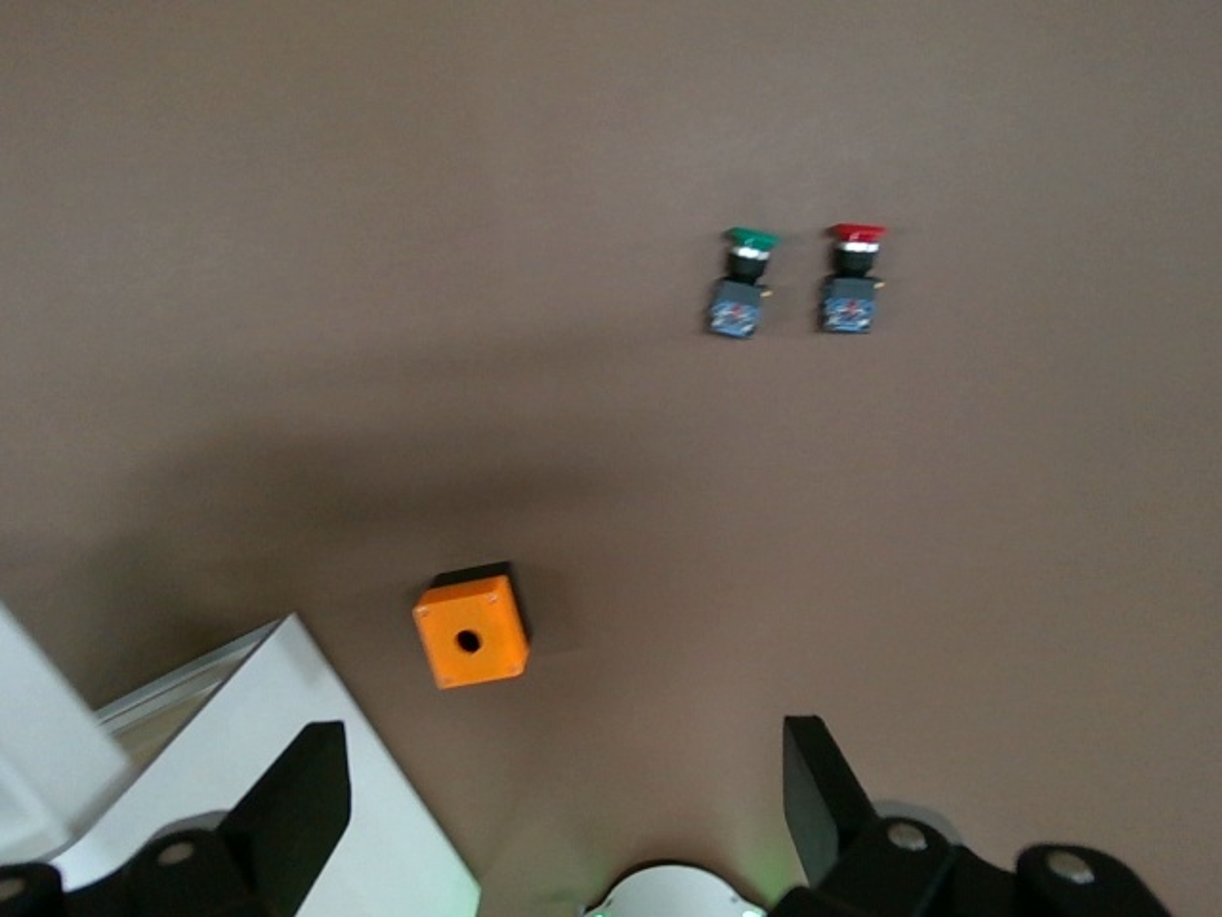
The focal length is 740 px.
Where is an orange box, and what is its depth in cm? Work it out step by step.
Position in the image: (472, 629)
Endpoints: (421, 638), (521, 615)
Span in the image = sqrt((521 - 421)^2 + (638 - 615)^2) = 103 px
Actual span ≈ 8.4 cm
Depth = focal length * actual span / span in the image = 740 * 8.4 / 103 = 60.3 cm
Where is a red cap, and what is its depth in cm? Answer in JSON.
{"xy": [850, 230], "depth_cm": 54.0}
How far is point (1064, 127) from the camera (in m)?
0.535
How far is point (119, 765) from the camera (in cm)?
46.5
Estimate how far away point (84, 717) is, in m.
0.460
